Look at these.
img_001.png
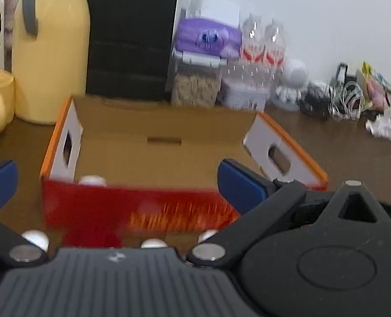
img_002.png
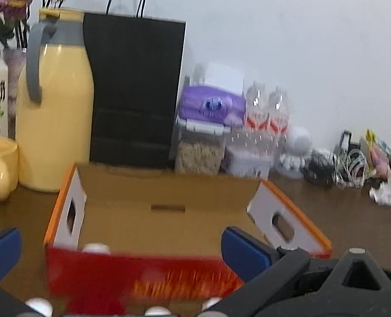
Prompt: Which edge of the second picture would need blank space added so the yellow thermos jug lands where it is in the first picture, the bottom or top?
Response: bottom

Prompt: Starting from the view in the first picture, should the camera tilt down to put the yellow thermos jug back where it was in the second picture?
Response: no

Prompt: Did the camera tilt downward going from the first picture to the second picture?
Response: no

